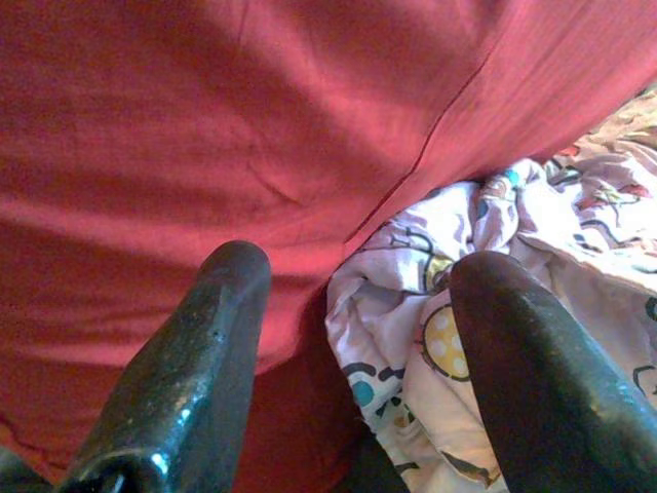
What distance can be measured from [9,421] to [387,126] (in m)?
0.282

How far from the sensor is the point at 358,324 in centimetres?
43.1

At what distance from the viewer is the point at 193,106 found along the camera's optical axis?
0.127 meters

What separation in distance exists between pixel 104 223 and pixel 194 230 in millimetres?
36

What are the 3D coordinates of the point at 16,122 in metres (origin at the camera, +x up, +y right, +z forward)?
(0.033, -0.082, 0.106)

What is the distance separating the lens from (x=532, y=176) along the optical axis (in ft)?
2.109

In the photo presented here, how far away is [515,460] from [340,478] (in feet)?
2.301

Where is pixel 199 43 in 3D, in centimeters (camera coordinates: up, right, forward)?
(5.6, -3.6, 11.2)

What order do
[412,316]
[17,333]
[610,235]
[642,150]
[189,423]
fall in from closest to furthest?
[189,423], [17,333], [412,316], [610,235], [642,150]

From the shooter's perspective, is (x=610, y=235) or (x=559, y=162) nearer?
(x=610, y=235)

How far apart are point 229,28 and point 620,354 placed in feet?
1.368

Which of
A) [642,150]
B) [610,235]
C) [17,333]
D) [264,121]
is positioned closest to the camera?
[264,121]

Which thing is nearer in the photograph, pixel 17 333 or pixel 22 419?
pixel 17 333

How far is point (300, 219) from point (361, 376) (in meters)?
0.236

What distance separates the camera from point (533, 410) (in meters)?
0.066

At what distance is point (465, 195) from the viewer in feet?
1.677

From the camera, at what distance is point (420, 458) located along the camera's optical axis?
1.316ft

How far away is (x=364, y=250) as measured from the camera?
436 millimetres

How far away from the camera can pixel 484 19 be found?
17.3cm

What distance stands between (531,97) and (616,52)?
11.2cm

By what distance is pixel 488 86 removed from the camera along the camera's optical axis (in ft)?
0.770

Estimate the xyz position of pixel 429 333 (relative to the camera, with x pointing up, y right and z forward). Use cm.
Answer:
(-8.2, 9.4, 39.2)
